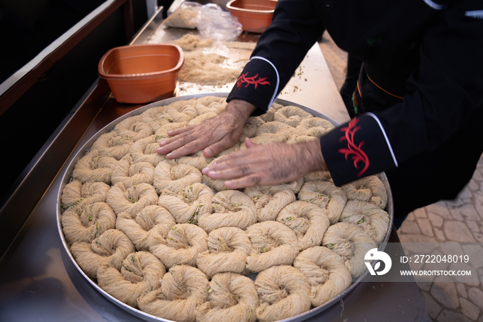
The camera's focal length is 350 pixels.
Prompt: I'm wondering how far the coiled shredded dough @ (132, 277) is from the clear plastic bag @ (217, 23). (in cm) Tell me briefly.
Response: Approximately 100.6 cm.

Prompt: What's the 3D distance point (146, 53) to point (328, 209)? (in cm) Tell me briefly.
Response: Around 64.8 cm, point to point.

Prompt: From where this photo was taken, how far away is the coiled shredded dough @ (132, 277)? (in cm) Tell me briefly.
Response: Estimated at 50.9 cm.

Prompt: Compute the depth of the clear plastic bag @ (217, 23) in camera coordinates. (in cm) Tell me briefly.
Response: Depth: 126.7 cm.

